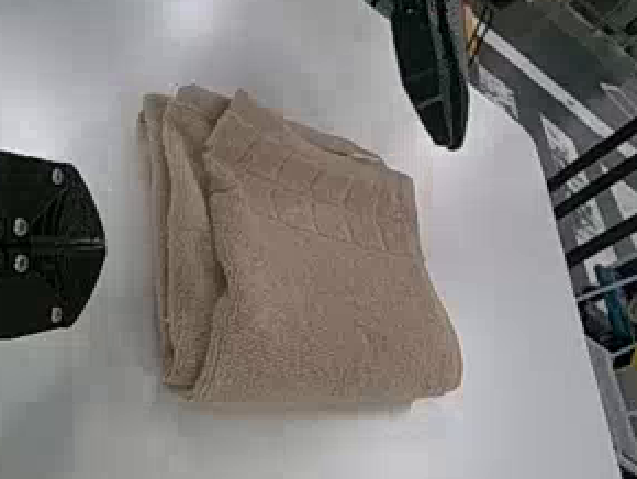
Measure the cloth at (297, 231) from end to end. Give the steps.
Actual size ~ 17.0 cm
Edges: (286, 122), (315, 402)
Apparent size = sqrt((315 - 286)**2 + (402 - 122)**2) = 281 px
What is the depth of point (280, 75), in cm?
46.2
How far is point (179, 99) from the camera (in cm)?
29.1
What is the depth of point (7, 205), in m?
0.141
